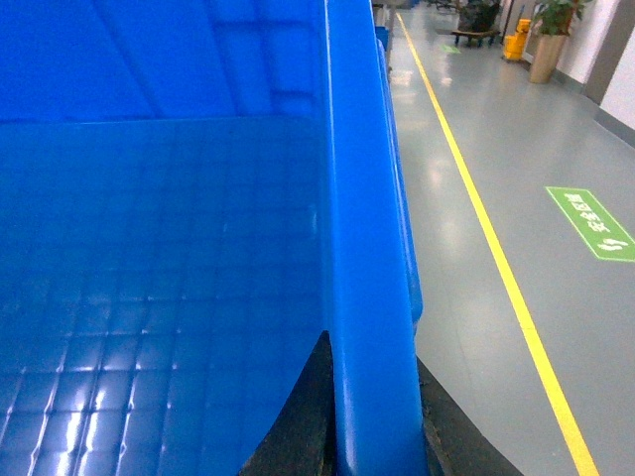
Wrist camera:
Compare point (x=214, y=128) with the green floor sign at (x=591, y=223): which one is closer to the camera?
point (x=214, y=128)

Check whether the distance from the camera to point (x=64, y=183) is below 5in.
No.

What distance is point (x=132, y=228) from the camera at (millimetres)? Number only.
266

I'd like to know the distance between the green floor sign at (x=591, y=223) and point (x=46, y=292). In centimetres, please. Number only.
250.6

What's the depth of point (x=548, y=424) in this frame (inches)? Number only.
49.8

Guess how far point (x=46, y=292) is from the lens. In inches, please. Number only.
9.8

